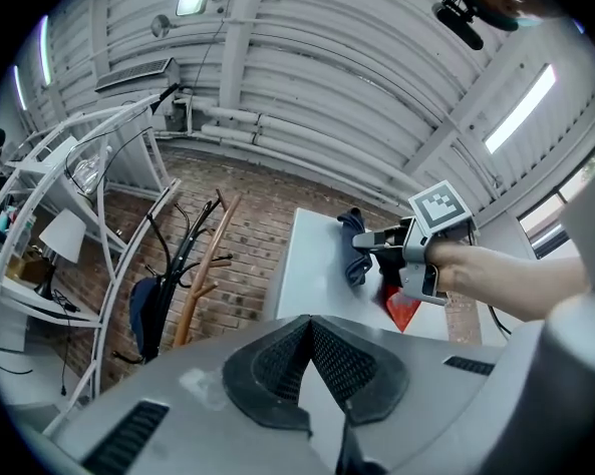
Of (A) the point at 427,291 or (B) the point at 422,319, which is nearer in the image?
(A) the point at 427,291

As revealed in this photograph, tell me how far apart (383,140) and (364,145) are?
203 mm

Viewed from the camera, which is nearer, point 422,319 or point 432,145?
point 422,319

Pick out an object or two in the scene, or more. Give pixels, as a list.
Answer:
- white-shaded lamp (63,234)

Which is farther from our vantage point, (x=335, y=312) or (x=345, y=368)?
(x=335, y=312)

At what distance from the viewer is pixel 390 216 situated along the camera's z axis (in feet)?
5.01

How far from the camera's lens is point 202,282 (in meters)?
0.41

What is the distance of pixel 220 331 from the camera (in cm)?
64.1

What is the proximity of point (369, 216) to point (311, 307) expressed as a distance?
139.2 cm

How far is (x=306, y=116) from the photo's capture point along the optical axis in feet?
4.00

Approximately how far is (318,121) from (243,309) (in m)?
1.63

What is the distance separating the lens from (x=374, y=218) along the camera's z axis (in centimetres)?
141.1

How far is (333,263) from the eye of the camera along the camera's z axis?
0.28 m

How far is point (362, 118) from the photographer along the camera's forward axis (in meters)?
1.14

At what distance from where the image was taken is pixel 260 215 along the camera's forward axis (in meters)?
1.04

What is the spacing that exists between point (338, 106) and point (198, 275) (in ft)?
5.24

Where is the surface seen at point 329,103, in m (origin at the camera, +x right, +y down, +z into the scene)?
(0.265, -1.196, 1.085)

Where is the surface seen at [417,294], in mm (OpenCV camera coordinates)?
(153, 73, 154)
